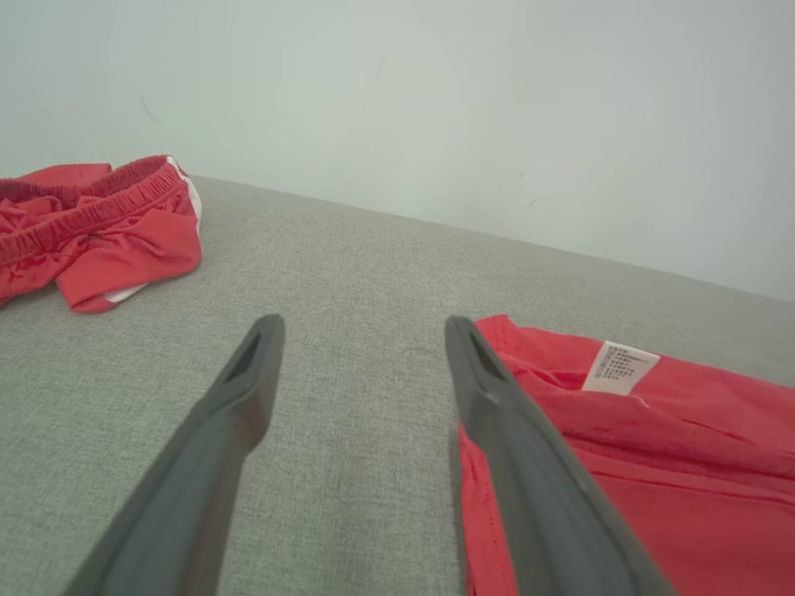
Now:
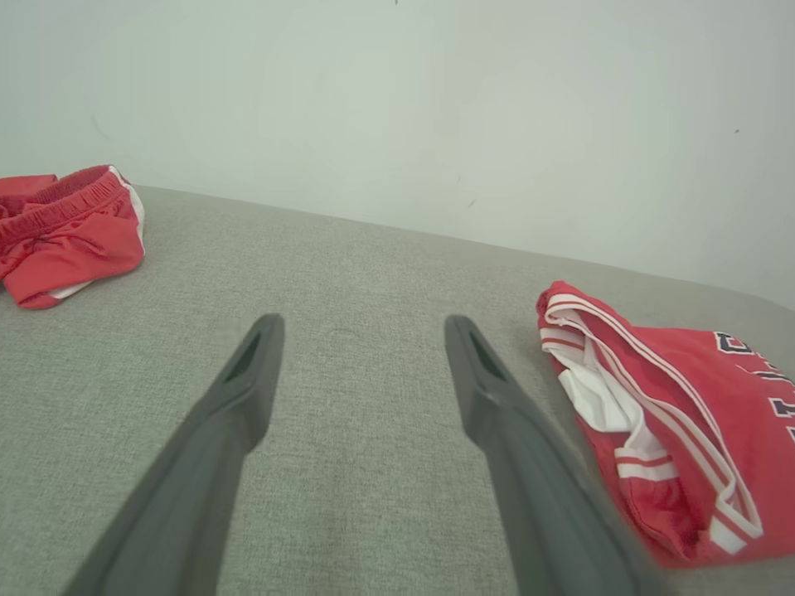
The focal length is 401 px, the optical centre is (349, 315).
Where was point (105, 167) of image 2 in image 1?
[163, 158]
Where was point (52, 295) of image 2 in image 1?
[107, 298]
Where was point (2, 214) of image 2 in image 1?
[56, 207]
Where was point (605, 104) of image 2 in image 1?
[696, 98]
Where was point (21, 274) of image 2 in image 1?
[74, 274]
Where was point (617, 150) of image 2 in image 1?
[704, 149]
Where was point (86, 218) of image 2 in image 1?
[144, 214]
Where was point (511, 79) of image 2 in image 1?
[592, 67]
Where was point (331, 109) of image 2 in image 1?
[391, 97]
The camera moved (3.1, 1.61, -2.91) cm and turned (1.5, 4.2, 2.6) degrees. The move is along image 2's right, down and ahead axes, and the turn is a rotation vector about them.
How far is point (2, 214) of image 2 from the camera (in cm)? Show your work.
Match in image 1: (56, 207)
Lens distortion: too large to triangulate
Depth: about 27.8 cm
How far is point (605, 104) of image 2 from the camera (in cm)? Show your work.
Match in image 1: (696, 98)
Lens distortion: too large to triangulate
Depth: about 57.7 cm
